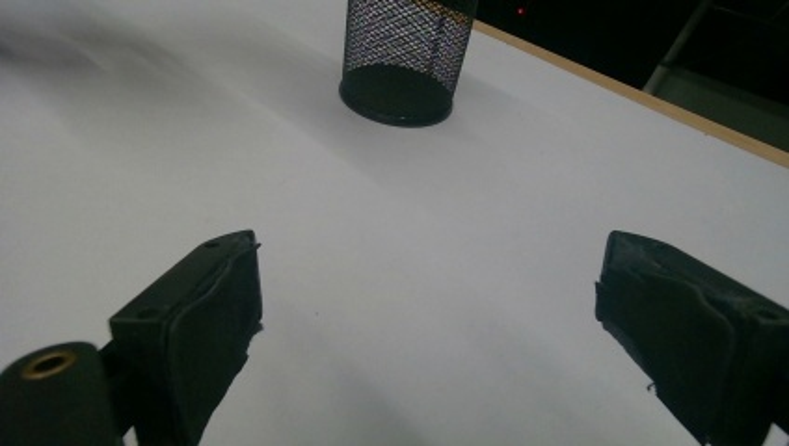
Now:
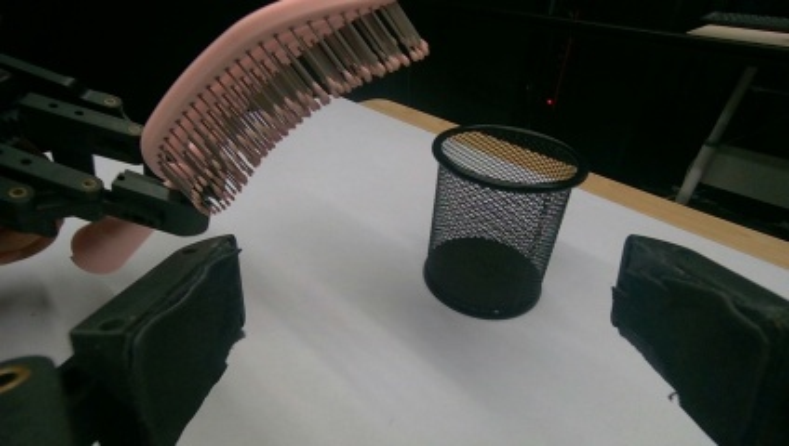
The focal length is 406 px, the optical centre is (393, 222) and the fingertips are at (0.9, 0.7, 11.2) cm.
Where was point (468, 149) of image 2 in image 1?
out of view
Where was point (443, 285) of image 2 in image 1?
[358, 96]
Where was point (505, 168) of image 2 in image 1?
out of view
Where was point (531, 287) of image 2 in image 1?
[442, 99]
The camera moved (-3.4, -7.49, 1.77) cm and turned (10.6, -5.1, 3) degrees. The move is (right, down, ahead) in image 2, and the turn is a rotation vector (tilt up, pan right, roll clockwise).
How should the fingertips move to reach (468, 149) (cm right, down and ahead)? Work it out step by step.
Same point in image 1: out of view, so can't triangulate
Estimated depth ≈ 27.3 cm
Right of the camera = (x − centre x) × depth / focal length = (468 − 393) × 27.3 / 406 = 5.0 cm
Down from the camera = (y − centre y) × depth / focal length = (149 − 222) × 27.3 / 406 = -4.9 cm
Offset = (right, down, depth) − fingertips = (5.0, -4.9, 27.3) − (0.9, 0.7, 11.2) = (4.1, -5.6, 16.1) cm
Between the fingers? no
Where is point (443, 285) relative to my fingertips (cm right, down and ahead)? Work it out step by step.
Same point in image 1: (358, 96)
Lens distortion: small
With the camera's turn undone = (358, 96) rotated by (-10.6, 5.1, -3) degrees = (391, 176)
Disparity in y = 176 − 285 = -109 px
Pixels from centre = 176 − 222 = -46 px
Depth = (focal length × move down − pixels from centre × move ahead) / disparity = (406 × (-7.49) − (-46) × 1.77) / (-109) = (-3040.94 − (-81.42)) / (-109) = -2959.52 / (-109) = 27.2 cm
Right of the camera = (x − centre x) × depth / focal length = (443 − 393) × 27.2 / 406 = 3.3 cm
Down from the camera = (y − centre y) × depth / focal length = (285 − 222) × 27.2 / 406 = 4.2 cm
Offset = (right, down, depth) − fingertips = (3.3, 4.2, 27.2) − (0.9, 0.7, 11.2) = (2.4, 3.5, 16.0) cm
Between the fingers? no
